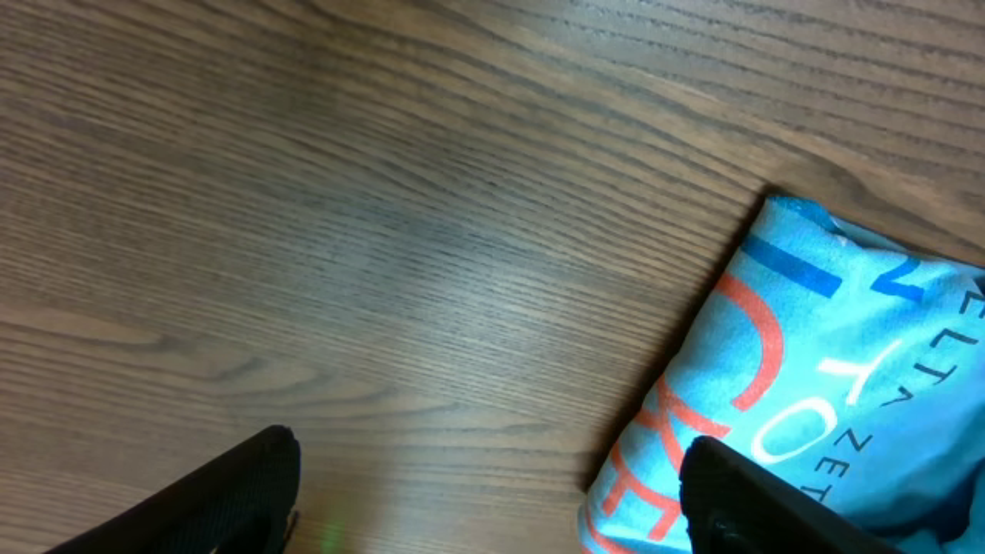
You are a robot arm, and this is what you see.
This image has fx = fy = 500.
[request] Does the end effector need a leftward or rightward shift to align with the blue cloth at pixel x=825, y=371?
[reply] right
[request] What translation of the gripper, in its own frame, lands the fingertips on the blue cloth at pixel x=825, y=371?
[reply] right by 12.7 cm, down by 4.2 cm, forward by 8.3 cm
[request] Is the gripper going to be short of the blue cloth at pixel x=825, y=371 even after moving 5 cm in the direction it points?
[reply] yes
